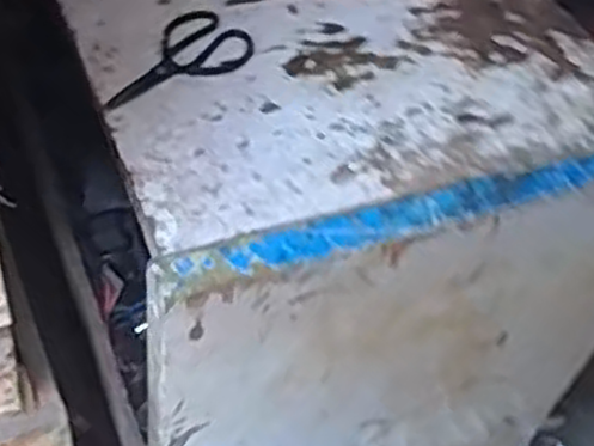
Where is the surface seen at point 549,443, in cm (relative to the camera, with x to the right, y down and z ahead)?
(38.8, 34.3, 150.4)

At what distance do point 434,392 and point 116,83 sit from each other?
547 mm

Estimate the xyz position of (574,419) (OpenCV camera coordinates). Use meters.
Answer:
(0.458, 0.328, 1.615)

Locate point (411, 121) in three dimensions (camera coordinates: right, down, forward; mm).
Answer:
(118, -107, 976)

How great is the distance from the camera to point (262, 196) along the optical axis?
2.914 ft

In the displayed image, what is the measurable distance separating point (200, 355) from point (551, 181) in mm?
381

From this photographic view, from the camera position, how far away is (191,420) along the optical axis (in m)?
0.98

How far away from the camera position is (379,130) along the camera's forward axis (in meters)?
0.96

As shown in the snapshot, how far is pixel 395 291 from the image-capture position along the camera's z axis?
0.93 m

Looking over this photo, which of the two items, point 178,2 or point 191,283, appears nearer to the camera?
point 191,283

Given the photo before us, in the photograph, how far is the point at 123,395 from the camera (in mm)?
1175

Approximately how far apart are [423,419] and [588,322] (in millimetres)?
238

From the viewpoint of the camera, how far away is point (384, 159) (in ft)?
3.08

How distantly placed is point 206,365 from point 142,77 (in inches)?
12.44

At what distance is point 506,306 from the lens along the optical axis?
1.04 metres

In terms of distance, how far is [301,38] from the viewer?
103.8 centimetres

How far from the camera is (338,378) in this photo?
1035 millimetres

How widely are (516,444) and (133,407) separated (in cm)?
61.8

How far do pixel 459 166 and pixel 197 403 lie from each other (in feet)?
1.19
